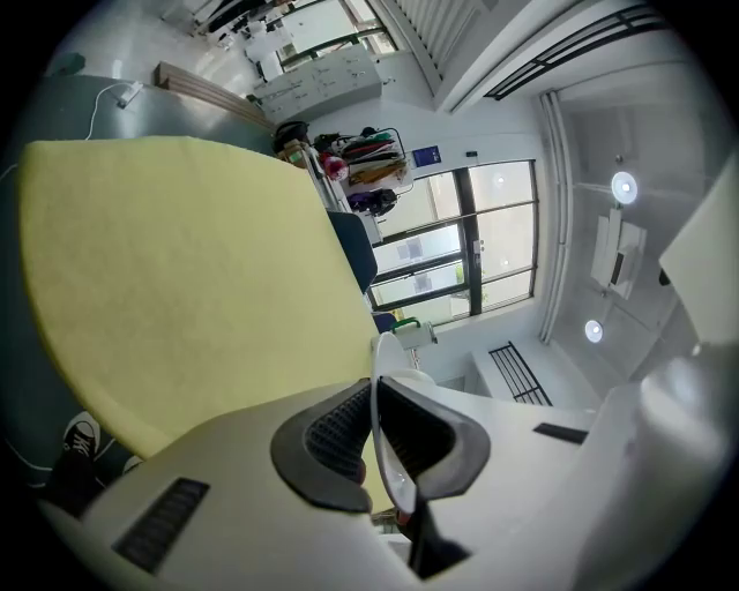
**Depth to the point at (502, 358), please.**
I'd say 4.23 metres.

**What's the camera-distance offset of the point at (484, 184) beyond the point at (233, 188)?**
The point at (484, 184) is farther by 2.61 metres.

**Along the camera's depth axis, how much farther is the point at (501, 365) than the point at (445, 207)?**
by 0.96 metres

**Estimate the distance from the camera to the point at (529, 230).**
3.17 metres, roughly.

